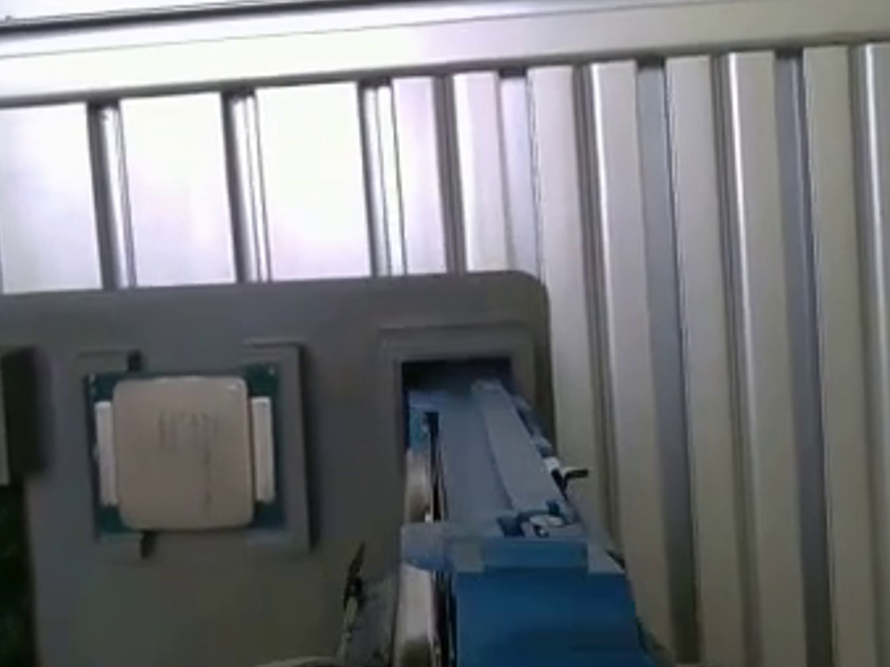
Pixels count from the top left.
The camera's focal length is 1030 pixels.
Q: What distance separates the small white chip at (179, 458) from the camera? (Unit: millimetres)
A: The camera is 281 millimetres from the small white chip at (179, 458).
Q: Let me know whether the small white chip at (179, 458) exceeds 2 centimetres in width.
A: yes
